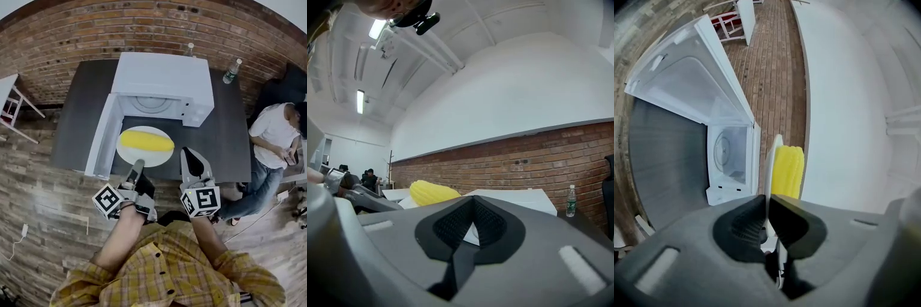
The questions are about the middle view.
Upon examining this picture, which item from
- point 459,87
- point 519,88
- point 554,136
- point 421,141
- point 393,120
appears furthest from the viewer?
point 393,120

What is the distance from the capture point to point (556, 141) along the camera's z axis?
1.588ft

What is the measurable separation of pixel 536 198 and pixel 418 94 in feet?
9.616

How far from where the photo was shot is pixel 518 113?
0.601m

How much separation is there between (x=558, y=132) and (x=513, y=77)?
26.94 inches

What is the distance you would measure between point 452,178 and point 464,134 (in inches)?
22.16

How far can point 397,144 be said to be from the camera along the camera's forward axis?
8.336ft

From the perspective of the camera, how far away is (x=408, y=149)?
185.0 centimetres

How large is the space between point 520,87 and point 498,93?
22.5cm

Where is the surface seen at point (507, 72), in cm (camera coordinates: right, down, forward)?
(47.2, -88.7, 68.9)

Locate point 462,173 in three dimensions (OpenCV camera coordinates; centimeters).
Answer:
(1.4, 23.2, 103.8)

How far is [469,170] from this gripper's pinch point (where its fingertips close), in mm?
889

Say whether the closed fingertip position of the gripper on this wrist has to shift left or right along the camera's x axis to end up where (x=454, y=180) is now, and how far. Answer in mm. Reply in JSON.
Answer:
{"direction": "left", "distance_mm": 85}

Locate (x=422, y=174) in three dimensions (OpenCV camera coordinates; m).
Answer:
(-0.690, 0.379, 1.591)

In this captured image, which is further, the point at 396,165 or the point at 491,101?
the point at 396,165

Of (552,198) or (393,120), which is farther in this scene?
(393,120)

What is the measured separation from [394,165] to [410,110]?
1956 millimetres

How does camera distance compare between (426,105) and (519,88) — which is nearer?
(519,88)

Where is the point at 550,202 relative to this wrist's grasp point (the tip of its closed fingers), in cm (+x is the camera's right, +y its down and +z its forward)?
(31.7, 14.0, 10.9)

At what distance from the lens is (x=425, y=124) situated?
150.7 centimetres

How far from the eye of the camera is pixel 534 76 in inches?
20.10

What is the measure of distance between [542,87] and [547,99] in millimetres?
137

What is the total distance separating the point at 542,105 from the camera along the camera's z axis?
0.477 meters

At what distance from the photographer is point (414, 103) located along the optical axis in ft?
7.214

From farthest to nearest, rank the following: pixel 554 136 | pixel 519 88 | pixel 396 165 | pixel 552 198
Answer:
1. pixel 396 165
2. pixel 519 88
3. pixel 554 136
4. pixel 552 198

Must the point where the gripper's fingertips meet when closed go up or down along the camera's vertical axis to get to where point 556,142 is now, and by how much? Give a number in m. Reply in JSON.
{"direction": "up", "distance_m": 0.139}

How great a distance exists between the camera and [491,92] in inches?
30.79
